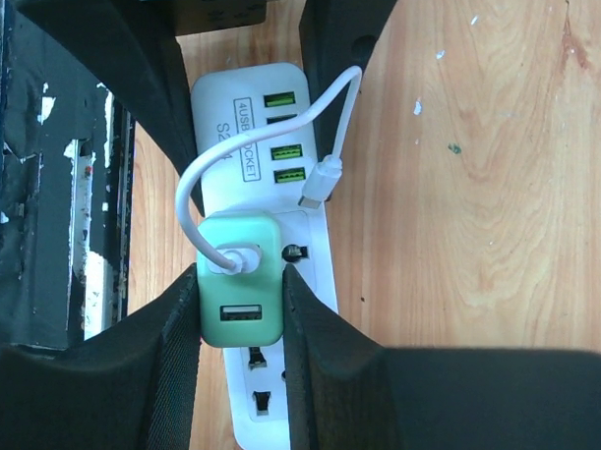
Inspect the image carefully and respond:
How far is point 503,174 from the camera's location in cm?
19.9

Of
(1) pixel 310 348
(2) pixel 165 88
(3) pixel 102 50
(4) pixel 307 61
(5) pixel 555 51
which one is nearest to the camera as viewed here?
(1) pixel 310 348

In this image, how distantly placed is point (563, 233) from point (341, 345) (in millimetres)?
162

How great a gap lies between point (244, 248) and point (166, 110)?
2.14 inches

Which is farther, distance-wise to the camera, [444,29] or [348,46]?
[444,29]

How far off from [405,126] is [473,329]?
9.8 cm

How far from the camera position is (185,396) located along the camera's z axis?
0.099 m

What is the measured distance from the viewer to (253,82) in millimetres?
170

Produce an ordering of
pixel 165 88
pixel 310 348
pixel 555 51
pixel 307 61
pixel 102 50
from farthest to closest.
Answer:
pixel 555 51
pixel 307 61
pixel 165 88
pixel 102 50
pixel 310 348

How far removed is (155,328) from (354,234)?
130 millimetres

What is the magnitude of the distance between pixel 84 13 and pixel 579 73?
0.203m

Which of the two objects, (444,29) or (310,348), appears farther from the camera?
(444,29)

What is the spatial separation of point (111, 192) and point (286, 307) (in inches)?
5.40

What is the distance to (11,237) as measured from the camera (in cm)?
20.8

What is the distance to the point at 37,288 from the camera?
0.689ft

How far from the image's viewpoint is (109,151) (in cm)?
20.7

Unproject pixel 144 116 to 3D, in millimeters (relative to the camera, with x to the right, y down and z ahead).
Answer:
(-52, -36, 137)

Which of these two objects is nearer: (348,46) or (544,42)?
(348,46)

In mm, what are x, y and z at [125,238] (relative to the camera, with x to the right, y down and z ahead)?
(-90, 7, 210)

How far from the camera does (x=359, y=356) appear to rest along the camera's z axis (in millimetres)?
74

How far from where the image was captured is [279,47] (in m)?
0.202

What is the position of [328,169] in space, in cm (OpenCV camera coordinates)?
(0.9, -2.0, 15.0)

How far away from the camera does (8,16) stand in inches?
8.07
